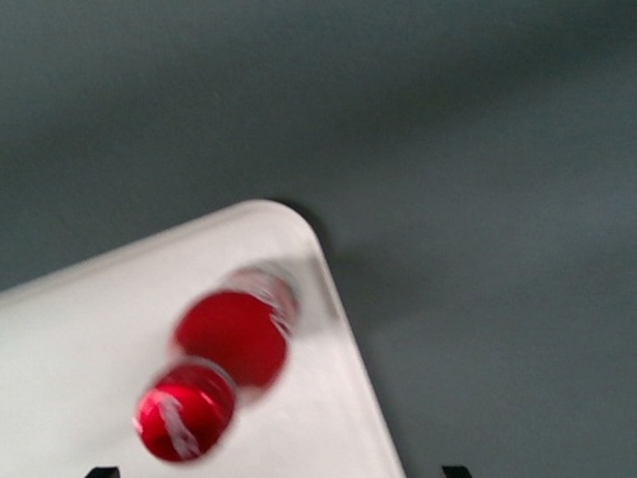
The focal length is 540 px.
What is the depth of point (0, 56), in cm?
30.7
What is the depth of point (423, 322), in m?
0.330
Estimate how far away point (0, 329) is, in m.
0.334
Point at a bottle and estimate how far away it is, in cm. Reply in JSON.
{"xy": [228, 348], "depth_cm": 23.4}
